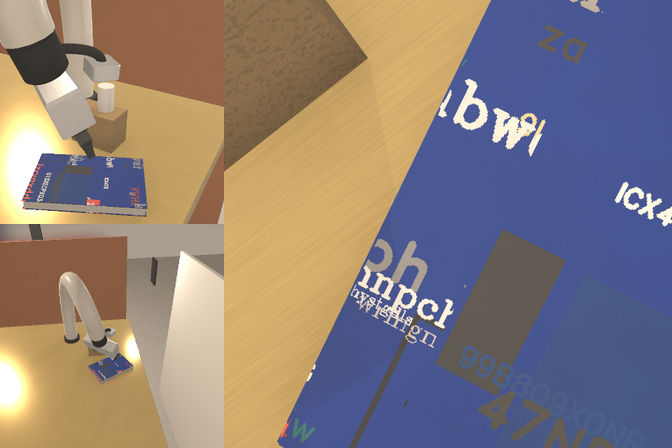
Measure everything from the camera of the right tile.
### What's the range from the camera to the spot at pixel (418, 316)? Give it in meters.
0.167

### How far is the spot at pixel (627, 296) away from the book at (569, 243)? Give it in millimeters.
23

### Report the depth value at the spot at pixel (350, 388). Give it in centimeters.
17.1

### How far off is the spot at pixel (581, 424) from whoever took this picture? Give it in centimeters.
16.1

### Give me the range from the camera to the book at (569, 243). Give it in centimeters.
16.0

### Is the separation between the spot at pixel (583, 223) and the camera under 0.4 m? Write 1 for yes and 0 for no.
1

